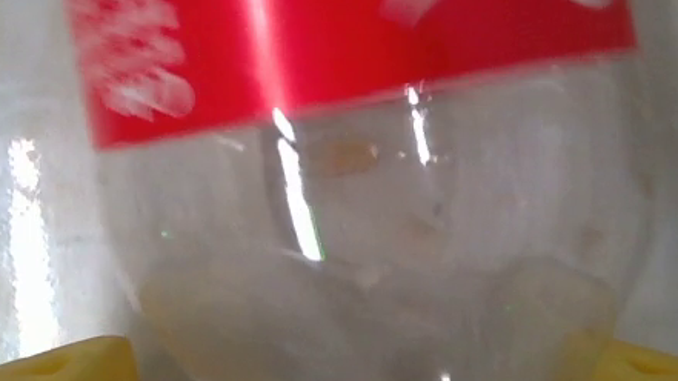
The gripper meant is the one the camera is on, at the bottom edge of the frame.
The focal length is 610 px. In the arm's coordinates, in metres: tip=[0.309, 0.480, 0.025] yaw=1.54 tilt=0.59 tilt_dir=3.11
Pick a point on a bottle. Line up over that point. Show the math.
Bottle: at (365, 289)
Where the gripper would land: (349, 354)
Gap right in the image ≈ 0.003 m
Gap up in the image ≈ 0.011 m
Image right, in the arm's axes = (cos(yaw), sin(yaw)) = (cos(1.54), sin(1.54)) = (0.031, 1.000)
Image up, in the arm's axes = (-sin(yaw), cos(yaw)) = (-1.000, 0.031)
Move = gap right · image right + gap up · image up = 0.003 · (0.031, 1.000) + 0.011 · (-1.000, 0.031) = (-0.011, 0.003) m
Target = tip + move = (0.309, 0.480) + (-0.011, 0.003) = (0.298, 0.483) m
Distance to move = √((-0.011)² + 0.003²) = 0.011 m
Lined up before moving (within 0.02 m)? 0.011 < 0.02, so yes
